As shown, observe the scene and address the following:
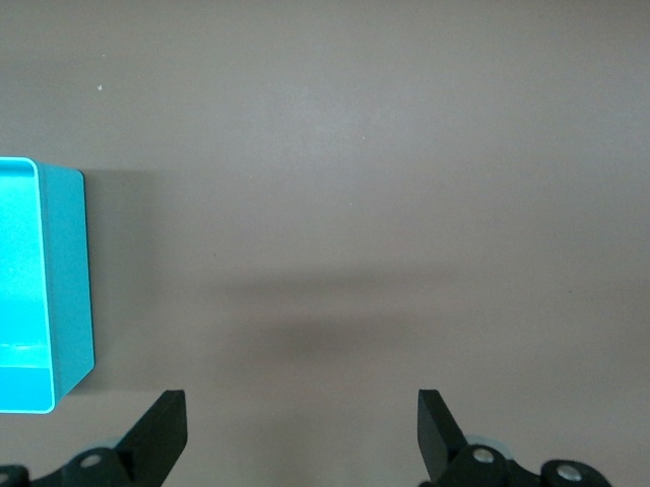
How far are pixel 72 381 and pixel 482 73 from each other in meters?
0.700

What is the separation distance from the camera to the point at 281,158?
0.549m

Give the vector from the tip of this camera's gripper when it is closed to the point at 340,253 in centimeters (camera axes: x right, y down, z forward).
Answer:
(2.8, -5.5, 40.5)

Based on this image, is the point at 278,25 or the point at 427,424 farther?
the point at 278,25

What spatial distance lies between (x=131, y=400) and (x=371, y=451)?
1.259ft

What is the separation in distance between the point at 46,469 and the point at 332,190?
2.088 ft

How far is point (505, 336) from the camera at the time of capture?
58.8 cm

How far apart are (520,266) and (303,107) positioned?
385mm

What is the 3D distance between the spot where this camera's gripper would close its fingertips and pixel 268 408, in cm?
48.8

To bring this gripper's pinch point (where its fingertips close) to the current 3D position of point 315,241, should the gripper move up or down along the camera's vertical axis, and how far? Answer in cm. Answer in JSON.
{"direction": "up", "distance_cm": 7.1}

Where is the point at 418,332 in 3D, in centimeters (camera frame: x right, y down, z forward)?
(13.6, 12.6, 58.7)

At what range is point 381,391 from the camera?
0.602 meters

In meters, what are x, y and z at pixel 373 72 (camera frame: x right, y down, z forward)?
(0.061, -0.238, 0.531)

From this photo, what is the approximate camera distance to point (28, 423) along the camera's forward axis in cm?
61.6

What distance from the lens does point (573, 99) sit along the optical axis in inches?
21.04

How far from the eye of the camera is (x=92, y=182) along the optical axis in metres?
0.557

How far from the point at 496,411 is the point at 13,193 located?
787 millimetres

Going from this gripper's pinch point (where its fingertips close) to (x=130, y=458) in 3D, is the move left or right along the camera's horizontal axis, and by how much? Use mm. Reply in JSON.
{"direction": "left", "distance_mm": 47}

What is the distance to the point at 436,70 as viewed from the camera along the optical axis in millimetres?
530

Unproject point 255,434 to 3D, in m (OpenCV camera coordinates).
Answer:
(-0.114, 0.294, 0.615)

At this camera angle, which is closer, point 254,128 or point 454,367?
point 254,128

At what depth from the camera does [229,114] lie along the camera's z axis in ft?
1.774

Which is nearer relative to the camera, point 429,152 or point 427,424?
point 427,424

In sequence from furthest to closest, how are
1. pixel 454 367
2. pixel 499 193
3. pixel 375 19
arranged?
pixel 454 367, pixel 499 193, pixel 375 19

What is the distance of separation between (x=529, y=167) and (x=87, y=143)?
0.621m

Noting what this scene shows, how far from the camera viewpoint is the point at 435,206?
0.558 m

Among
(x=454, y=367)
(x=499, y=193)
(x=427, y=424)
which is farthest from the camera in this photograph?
(x=454, y=367)
